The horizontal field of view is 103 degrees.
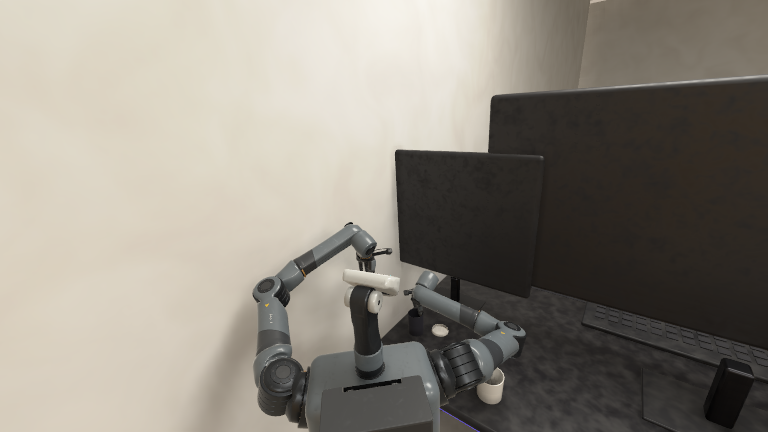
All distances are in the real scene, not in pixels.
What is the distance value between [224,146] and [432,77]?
1.213m

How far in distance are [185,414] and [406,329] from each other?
868mm

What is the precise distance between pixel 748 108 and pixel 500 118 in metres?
0.634

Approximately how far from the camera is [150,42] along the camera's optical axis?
2.292ft

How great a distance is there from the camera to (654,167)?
0.942m

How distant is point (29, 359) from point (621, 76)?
7.584 metres

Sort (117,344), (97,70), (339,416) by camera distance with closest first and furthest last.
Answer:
(339,416) → (97,70) → (117,344)

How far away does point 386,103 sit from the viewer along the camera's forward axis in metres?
1.395

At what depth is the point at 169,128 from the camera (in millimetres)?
753

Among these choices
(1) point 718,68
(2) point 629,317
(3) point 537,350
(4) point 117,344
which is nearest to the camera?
(4) point 117,344

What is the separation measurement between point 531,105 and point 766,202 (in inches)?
26.56

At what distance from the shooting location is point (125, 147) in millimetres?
693

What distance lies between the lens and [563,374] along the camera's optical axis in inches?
44.96

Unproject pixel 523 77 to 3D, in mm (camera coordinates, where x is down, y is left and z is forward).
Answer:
(-1342, -1352, 2962)

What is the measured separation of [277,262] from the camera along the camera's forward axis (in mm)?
1065

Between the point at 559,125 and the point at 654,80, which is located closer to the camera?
the point at 559,125

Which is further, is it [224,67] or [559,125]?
[559,125]

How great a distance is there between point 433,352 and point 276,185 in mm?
699

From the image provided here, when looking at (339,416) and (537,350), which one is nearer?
(339,416)

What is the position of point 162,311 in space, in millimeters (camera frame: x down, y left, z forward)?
(251, 583, 805)

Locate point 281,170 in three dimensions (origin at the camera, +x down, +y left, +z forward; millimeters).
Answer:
(-152, 342, 1020)

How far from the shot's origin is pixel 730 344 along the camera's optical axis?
119.9 cm

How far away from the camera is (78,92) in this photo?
0.621m
